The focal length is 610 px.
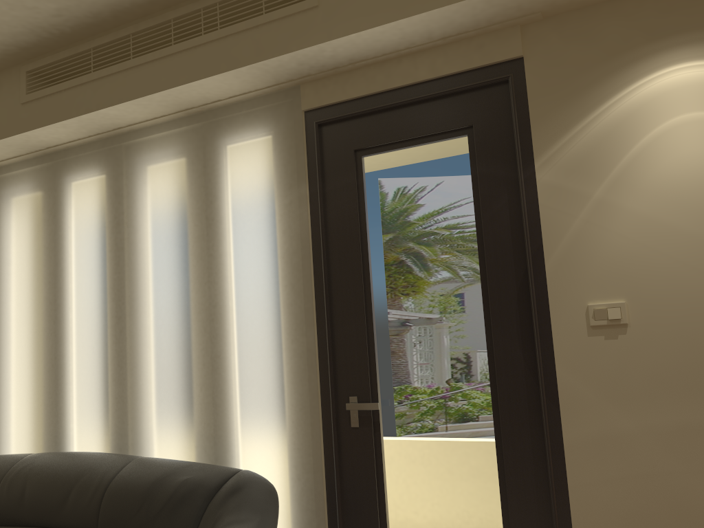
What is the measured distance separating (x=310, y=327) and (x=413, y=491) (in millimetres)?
819

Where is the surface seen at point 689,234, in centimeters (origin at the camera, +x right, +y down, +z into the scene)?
(118, -10, 213)

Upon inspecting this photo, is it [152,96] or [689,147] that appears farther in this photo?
[152,96]

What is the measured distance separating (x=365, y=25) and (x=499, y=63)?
1.85 ft

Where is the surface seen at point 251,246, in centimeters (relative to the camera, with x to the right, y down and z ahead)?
(-48, -8, 290)

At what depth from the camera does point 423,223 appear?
262 cm

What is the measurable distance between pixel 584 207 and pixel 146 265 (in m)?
2.15

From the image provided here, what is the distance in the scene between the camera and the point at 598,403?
2.21 metres

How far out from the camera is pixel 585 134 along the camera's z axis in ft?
7.57

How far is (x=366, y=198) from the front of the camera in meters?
2.75

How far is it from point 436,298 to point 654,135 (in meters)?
1.02

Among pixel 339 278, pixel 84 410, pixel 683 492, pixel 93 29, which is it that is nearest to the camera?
pixel 683 492

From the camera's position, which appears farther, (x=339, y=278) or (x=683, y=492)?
(x=339, y=278)

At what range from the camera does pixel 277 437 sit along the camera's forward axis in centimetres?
276

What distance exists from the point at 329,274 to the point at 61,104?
1700 mm

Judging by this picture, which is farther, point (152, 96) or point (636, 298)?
point (152, 96)

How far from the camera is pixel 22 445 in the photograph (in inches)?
137

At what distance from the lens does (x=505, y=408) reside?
7.79 ft

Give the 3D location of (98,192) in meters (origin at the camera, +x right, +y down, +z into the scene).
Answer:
(-1.41, -0.40, 3.38)

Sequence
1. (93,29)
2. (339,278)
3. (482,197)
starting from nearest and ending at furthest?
(482,197) < (339,278) < (93,29)

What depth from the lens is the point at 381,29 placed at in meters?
2.41

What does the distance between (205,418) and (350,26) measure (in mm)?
1902

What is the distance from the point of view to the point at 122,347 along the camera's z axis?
3214 mm
